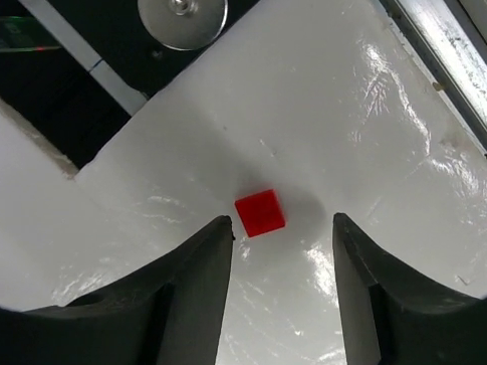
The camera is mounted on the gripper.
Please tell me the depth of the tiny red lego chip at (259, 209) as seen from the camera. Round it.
6in
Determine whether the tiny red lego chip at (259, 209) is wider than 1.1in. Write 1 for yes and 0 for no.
0
